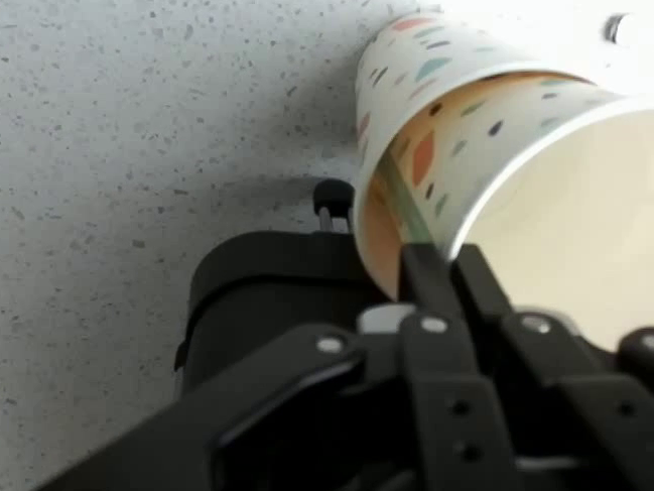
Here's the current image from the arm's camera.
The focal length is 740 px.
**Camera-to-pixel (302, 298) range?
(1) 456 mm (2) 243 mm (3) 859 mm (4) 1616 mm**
(2) 243 mm

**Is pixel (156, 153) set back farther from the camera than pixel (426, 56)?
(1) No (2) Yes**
(2) Yes

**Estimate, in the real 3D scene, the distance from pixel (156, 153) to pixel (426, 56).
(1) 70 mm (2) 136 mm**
(2) 136 mm

